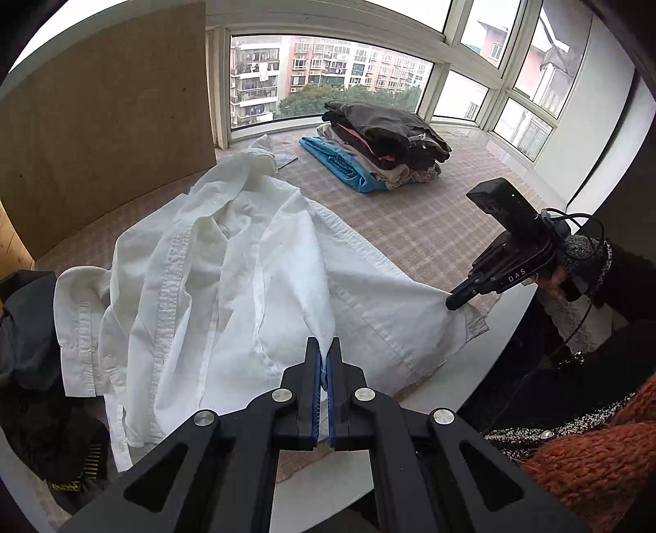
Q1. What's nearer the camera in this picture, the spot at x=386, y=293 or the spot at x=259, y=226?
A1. The spot at x=386, y=293

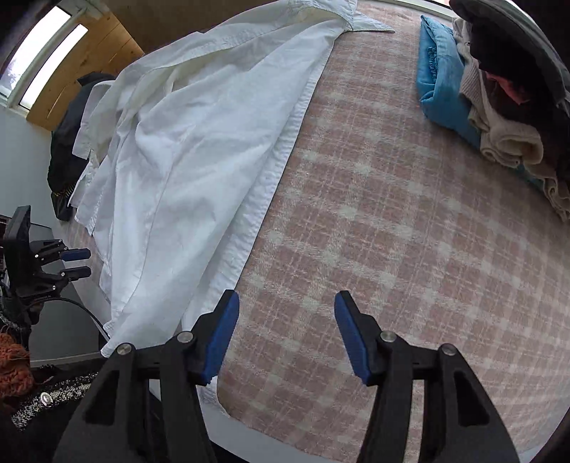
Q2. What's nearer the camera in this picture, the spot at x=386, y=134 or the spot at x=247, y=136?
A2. The spot at x=386, y=134

